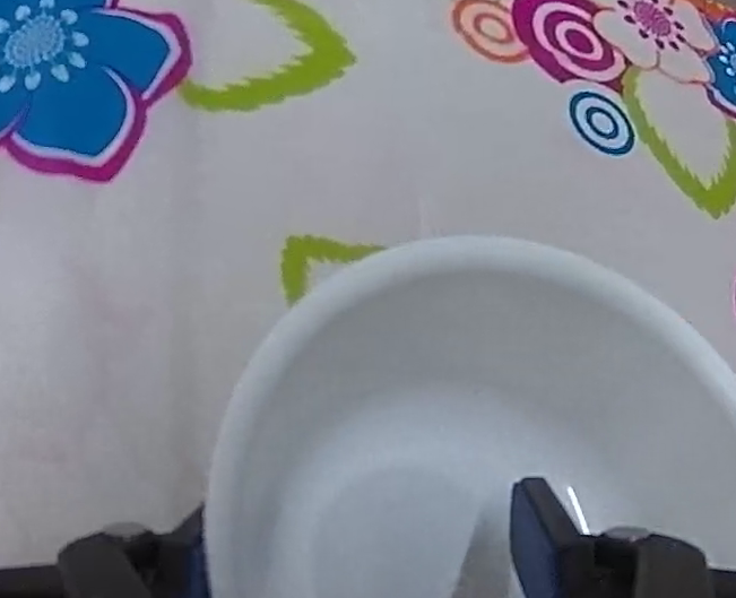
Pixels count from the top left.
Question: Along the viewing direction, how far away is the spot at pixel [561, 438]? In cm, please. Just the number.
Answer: 17.3

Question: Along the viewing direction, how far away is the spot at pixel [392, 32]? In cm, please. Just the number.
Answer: 25.9

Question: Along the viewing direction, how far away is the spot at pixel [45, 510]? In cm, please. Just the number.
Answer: 16.3

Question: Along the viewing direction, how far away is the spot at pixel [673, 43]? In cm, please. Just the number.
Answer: 32.2

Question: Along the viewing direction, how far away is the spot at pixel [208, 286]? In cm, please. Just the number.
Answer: 19.9

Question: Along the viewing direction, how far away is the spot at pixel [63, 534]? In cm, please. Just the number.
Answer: 16.3

